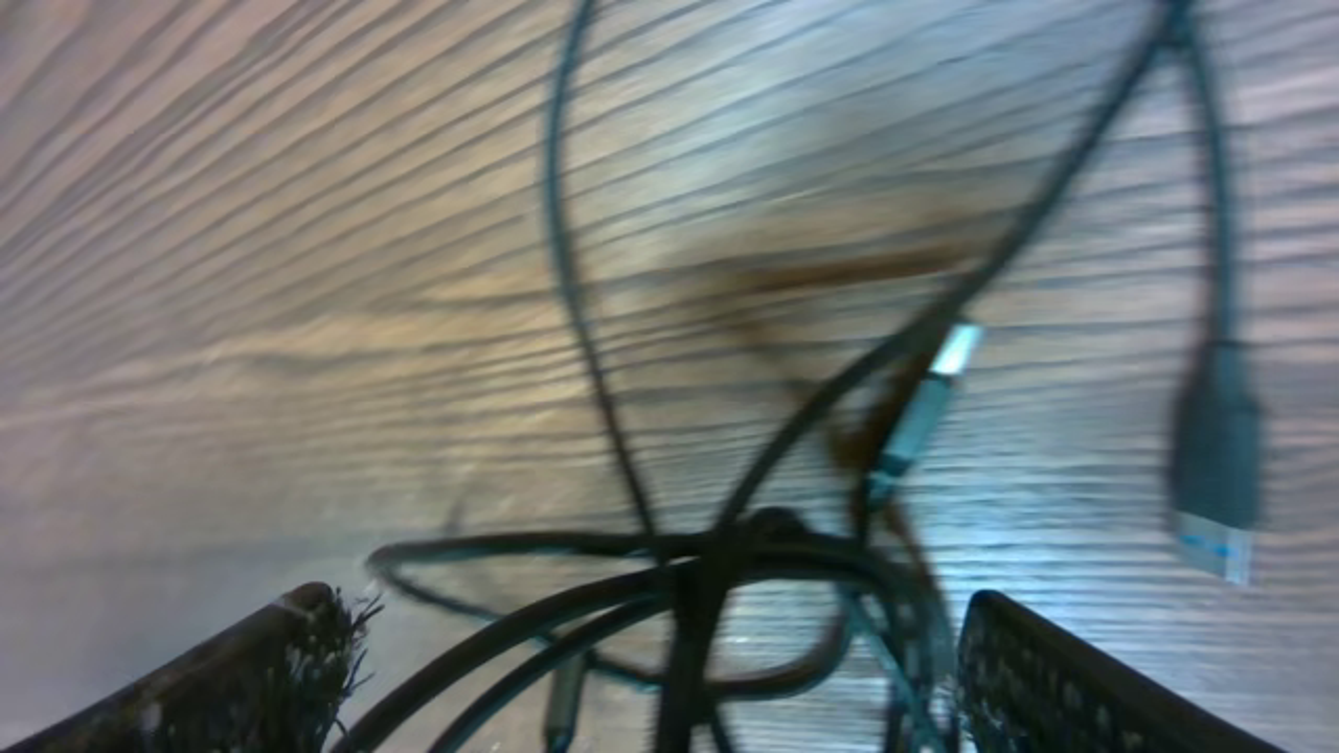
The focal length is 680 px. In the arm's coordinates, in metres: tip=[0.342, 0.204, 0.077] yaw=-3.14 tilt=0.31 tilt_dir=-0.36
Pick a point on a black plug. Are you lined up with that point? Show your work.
Black plug: pixel (1216, 438)
Where the gripper would land: (762, 411)
Gap right in the picture ≈ 0.094 m
Gap up in the picture ≈ 0.007 m (as if seen from straight overhead; perspective puts the point's pixel below the landing spot)
Picture right, in the arm's axes = (cos(yaw), sin(yaw)) = (cos(-3.14), sin(-3.14)) = (-1.000, -0.002)
Picture up, in the arm's axes = (-sin(yaw), cos(yaw)) = (0.002, -1.000)
Move = gap right * picture right + gap up * picture up = 0.094 * (-1.000, -0.002) + 0.007 * (0.002, -1.000) = (-0.094, -0.007) m
Goal = tip + move = (0.342, 0.204) + (-0.094, -0.007) = (0.248, 0.197) m
Distance to move = sqrt((-0.094)^2 + (-0.007)^2) = 0.094 m
Lined up (within 0.02 m)? 0.094 >= 0.02, so no
